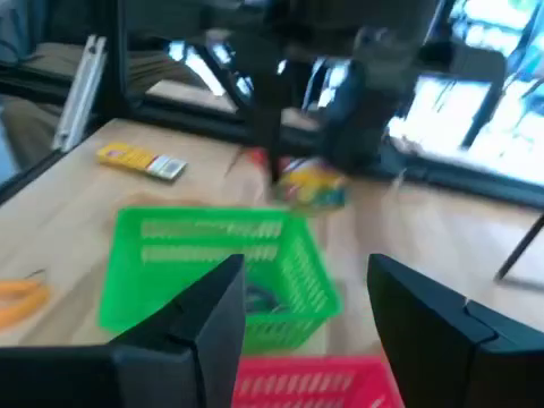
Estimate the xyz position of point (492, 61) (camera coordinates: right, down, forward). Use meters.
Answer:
(0.109, -0.070, 0.178)

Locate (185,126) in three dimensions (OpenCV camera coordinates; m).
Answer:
(-0.123, -0.111, 0.527)

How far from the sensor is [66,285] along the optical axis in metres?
0.29

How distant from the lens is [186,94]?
637 mm

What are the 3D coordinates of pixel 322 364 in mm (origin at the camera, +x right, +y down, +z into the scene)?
(29, 93, 212)

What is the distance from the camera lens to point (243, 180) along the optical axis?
1.510 ft

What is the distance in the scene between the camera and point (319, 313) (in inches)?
9.51

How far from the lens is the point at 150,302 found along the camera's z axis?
290 millimetres

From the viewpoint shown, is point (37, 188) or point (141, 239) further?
point (37, 188)

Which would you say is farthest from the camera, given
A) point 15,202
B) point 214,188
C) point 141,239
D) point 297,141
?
point 297,141

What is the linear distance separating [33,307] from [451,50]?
31.4 cm

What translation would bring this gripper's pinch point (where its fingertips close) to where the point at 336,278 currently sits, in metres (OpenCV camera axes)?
(0.049, 0.053, 0.243)

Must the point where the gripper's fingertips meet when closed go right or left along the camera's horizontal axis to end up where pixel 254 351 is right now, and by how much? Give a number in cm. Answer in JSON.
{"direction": "left", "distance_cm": 2.5}

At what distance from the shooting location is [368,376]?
0.723 ft

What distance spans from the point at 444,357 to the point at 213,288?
4.7cm

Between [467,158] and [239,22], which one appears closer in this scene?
[239,22]

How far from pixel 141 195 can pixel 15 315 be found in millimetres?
169

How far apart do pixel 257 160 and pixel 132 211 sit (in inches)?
9.73

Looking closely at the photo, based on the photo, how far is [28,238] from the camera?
1.051 feet

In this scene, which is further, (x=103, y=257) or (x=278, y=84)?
(x=103, y=257)

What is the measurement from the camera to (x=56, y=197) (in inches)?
14.58

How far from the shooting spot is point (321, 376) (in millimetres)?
216

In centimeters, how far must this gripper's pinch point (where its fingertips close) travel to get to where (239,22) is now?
11.8

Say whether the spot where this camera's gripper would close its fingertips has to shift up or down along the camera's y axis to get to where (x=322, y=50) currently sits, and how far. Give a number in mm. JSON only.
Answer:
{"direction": "up", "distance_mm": 93}

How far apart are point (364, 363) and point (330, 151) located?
4.99 inches

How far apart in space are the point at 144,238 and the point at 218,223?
0.199 ft

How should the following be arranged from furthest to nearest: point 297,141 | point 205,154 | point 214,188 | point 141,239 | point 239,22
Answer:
1. point 297,141
2. point 205,154
3. point 214,188
4. point 141,239
5. point 239,22
